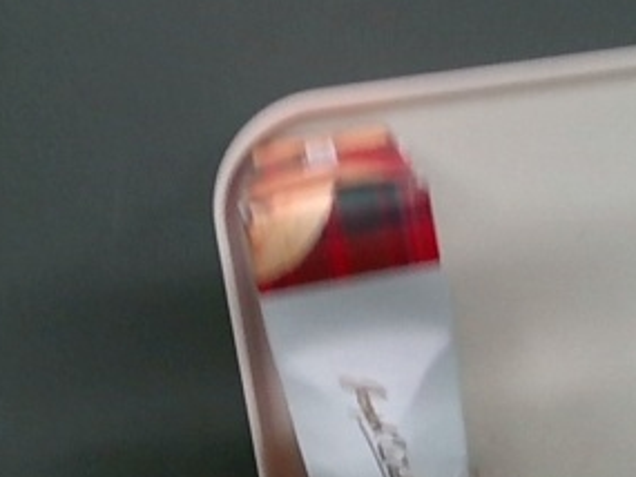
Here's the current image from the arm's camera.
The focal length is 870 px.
Q1. What's the distance from my viewpoint to point 12,257?
A) 0.090 m
B) 0.130 m
C) 0.272 m
D) 0.188 m
A1. C

Q2. Please report the distance between the lens and the red cookie box at 364,409.
A) 0.803 m
B) 0.186 m
C) 0.386 m
A2. B

Q3. When you look at this photo, can you tell me which of the two, point 146,197 or point 349,346, is positioned farther away from the camera that took it?
A) point 349,346
B) point 146,197
A3. B

Q4. Say the depth of point 81,217.
A) 0.267 m
B) 0.375 m
A4. A

Q5. Which of point 235,424 and point 398,422 is at the front, depth-wise?
A) point 398,422
B) point 235,424
A5. A

Q6. What's the range from the camera to point 88,310?
A) 0.148 m
B) 0.274 m
A6. B

Q7. How far off is the red cookie box at 364,409 from point 81,217?
A) 0.213 m
B) 0.123 m
A7. B

Q8. How far is it from point 349,346 over to point 235,424?
A) 0.199 m
B) 0.109 m
C) 0.060 m
A8. B

